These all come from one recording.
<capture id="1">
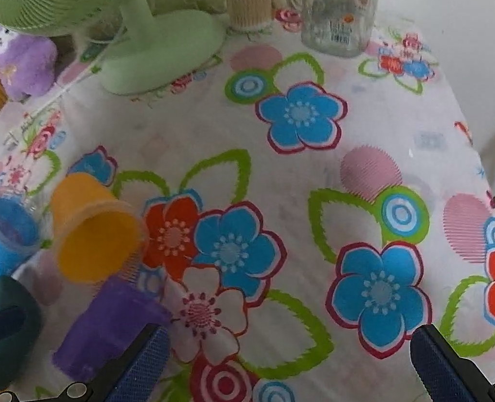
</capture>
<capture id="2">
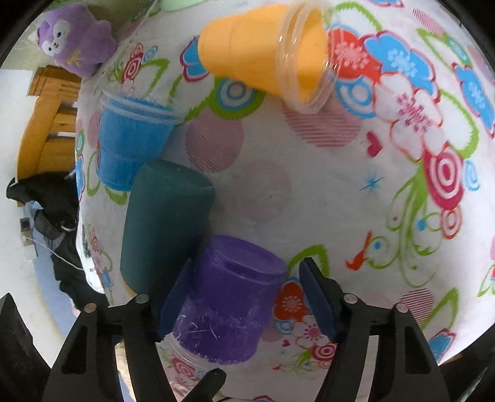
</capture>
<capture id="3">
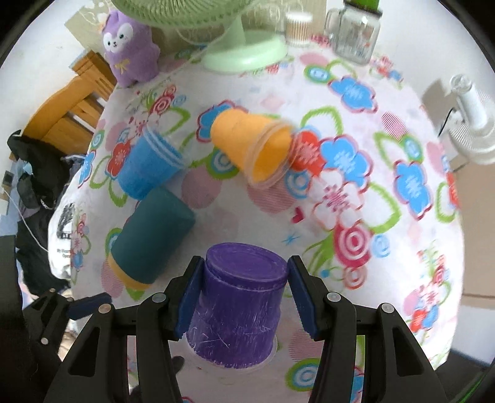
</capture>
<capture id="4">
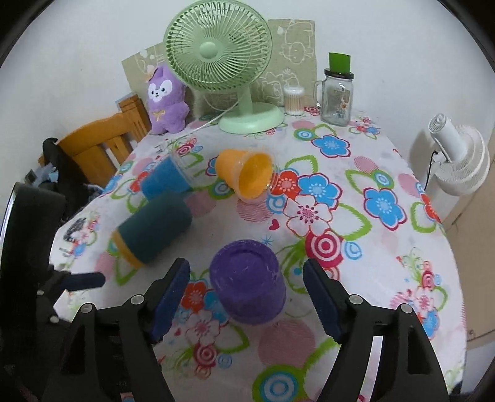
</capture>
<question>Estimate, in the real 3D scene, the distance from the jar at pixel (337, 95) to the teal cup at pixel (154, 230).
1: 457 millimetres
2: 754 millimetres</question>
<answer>1: 457 millimetres</answer>
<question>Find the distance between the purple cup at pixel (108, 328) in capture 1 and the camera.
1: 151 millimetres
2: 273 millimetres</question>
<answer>1: 151 millimetres</answer>
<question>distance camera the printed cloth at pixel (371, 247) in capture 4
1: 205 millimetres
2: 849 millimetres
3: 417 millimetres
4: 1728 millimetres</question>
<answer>1: 205 millimetres</answer>
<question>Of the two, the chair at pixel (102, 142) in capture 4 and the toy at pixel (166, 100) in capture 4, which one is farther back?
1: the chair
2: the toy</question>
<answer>1: the chair</answer>
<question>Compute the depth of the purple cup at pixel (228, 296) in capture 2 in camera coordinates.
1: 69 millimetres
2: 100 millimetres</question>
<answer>2: 100 millimetres</answer>
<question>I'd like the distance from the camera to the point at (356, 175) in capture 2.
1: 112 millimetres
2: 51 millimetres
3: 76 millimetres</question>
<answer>1: 112 millimetres</answer>
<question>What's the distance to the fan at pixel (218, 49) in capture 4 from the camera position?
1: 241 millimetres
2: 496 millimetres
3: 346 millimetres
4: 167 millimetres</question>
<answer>1: 241 millimetres</answer>
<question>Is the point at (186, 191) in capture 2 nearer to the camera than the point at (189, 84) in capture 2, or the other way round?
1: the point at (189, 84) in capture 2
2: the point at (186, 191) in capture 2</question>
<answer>2: the point at (186, 191) in capture 2</answer>
